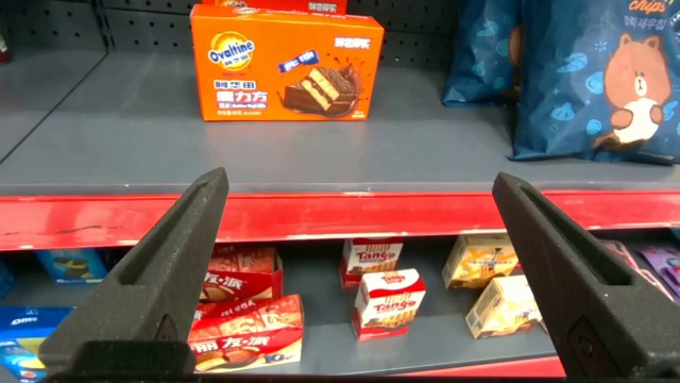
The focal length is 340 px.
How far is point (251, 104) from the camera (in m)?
0.342
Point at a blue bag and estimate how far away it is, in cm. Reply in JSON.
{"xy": [482, 80], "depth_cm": 42.9}
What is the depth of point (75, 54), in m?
0.429
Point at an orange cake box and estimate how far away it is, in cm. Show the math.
Pixel: (287, 62)
Endpoints: (196, 62), (377, 62)
Span in the image = 377 - 196 = 181 px
Real span ≈ 17.2 cm
Depth = focal length × real span / span in the image = 340 × 17.2 / 181 = 32.3 cm
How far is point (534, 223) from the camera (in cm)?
9.7
